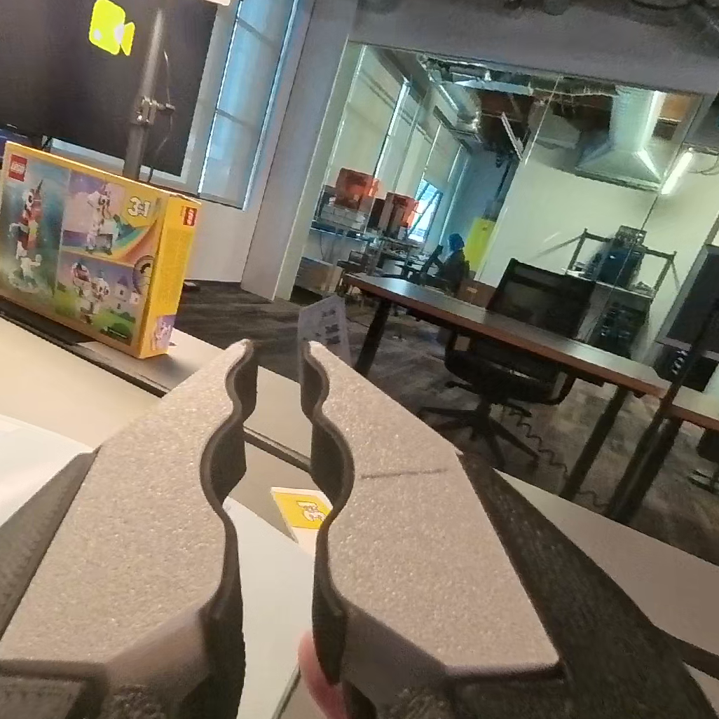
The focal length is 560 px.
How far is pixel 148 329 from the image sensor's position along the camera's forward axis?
18.66 inches

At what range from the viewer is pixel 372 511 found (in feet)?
0.28

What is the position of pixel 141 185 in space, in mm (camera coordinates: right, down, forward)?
(-183, -140, 451)

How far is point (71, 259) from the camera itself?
0.48m

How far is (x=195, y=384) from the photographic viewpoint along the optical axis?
0.11 meters

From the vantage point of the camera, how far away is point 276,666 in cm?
19.6

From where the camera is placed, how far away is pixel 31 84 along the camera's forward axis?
5.342 ft

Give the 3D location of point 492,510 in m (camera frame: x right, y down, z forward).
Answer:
(0.019, 0.023, 0.087)

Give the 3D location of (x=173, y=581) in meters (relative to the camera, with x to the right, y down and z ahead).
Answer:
(-0.025, 0.029, 0.069)

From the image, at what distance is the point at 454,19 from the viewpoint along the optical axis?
4.87 meters

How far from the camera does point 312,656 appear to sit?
209mm

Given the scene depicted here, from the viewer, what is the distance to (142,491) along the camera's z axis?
8.3 cm
